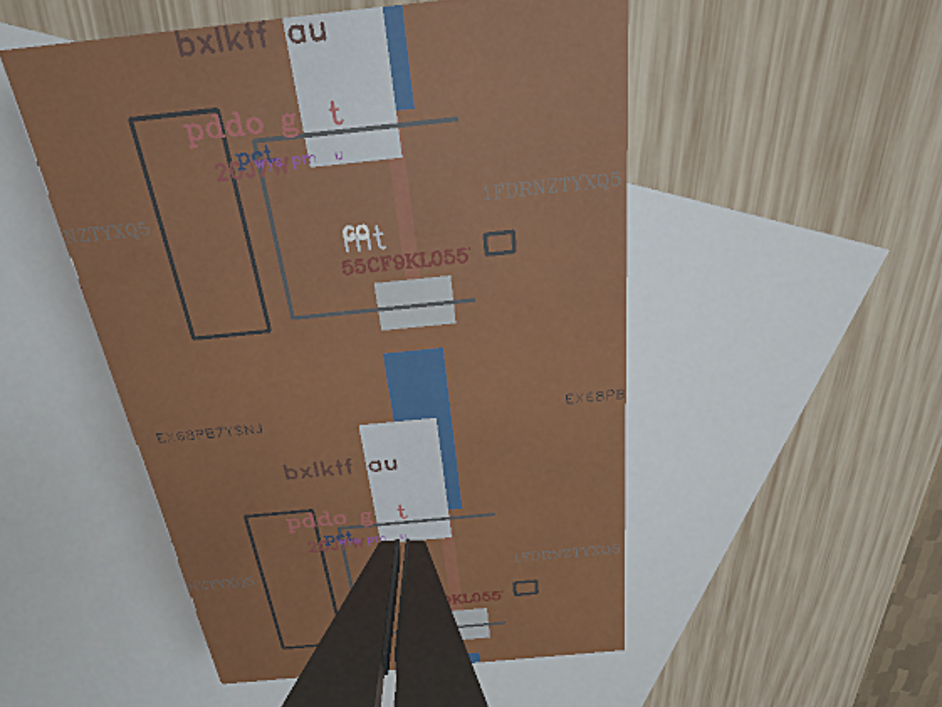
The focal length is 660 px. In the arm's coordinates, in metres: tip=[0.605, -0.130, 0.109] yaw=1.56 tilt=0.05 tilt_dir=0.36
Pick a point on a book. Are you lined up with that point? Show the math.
Book: at (363, 304)
Spot straight below the gripper: (418, 325)
Gap right in the image ≈ -0.016 m
Gap up in the image ≈ 0.007 m
Image right, in the arm's axes = (cos(yaw), sin(yaw)) = (cos(1.56), sin(1.56)) = (0.011, 1.000)
Image up, in the arm's axes = (-sin(yaw), cos(yaw)) = (-1.000, 0.011)
Move = gap right × image right + gap up × image up = -0.016 × (0.011, 1.000) + 0.007 × (-1.000, 0.011) = (-0.007, -0.016) m
Goal = tip + move = (0.605, -0.130) + (-0.007, -0.016) = (0.598, -0.146) m
Length of the move = √((-0.007)² + (-0.016)²) = 0.017 m
Lined up (within 0.02 m)? 0.017 < 0.02, so yes
